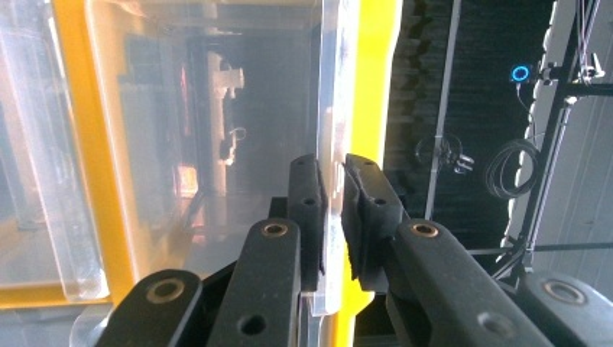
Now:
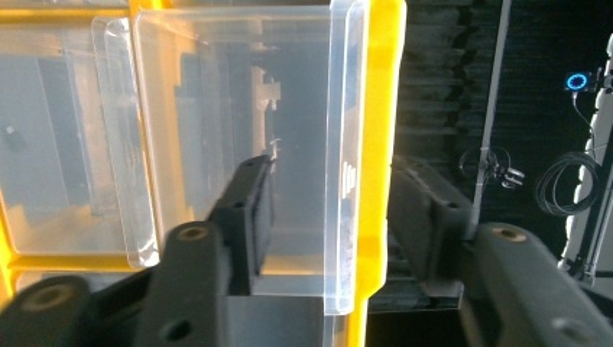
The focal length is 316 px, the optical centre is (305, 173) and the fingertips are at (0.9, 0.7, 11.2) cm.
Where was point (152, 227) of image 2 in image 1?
[96, 248]
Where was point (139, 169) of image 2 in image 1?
[75, 173]
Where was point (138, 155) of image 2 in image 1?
[71, 154]
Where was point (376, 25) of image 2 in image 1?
[369, 11]
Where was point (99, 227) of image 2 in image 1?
[28, 246]
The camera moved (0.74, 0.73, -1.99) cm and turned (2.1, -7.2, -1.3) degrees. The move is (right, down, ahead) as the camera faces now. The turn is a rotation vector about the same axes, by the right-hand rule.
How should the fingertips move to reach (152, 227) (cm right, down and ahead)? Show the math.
Same point in image 1: (96, 248)
Lens distortion: small
With the camera's turn undone = (96, 248) rotated by (-2.1, 7.2, 1.3) degrees = (146, 251)
Shift in y = 251 − 227 = 24 px
Pixels from centre = 251 − 173 = 78 px
Depth = (focal length × move down − pixels from centre × move ahead) ÷ shift = (316 × 0.73 − 78 × (-1.99)) ÷ 24 = (230.68 − (-155.22)) ÷ 24 = 385.9 ÷ 24 = 16.1 cm
Right of the camera = (x − centre x) × depth ÷ focal length = (152 − 305) × 16.1 ÷ 316 = -7.8 cm
Down from the camera = (y − centre y) × depth ÷ focal length = (227 − 173) × 16.1 ÷ 316 = 2.8 cm
Offset = (right, down, depth) − fingertips = (-7.8, 2.8, 16.1) − (0.9, 0.7, 11.2) = (-8.7, 2.1, 4.9) cm
Is that point where the fingertips would close? no
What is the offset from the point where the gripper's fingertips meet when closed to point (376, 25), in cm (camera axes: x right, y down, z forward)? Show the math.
Same point in image 1: (369, 11)
Lens distortion: small
With the camera's turn undone = (369, 11) rotated by (-2.1, 7.2, 1.3) degrees = (414, 22)
Shift in x = 414 − 376 = 38 px
Pixels from centre = 414 − 305 = 109 px
Depth = (focal length × move right − pixels from centre × move ahead) ÷ shift = (316 × 0.74 − 109 × (-1.99)) ÷ 38 = (233.84 − (-216.91)) ÷ 38 = 450.75 ÷ 38 = 11.9 cm
Right of the camera = (x − centre x) × depth ÷ focal length = (376 − 305) × 11.9 ÷ 316 = 2.7 cm
Down from the camera = (y − centre y) × depth ÷ focal length = (25 − 173) × 11.9 ÷ 316 = -5.6 cm
Offset = (right, down, depth) − fingertips = (2.7, -5.6, 11.9) − (0.9, 0.7, 11.2) = (1.8, -6.3, 0.7) cm
Is that point where the fingertips would close? no
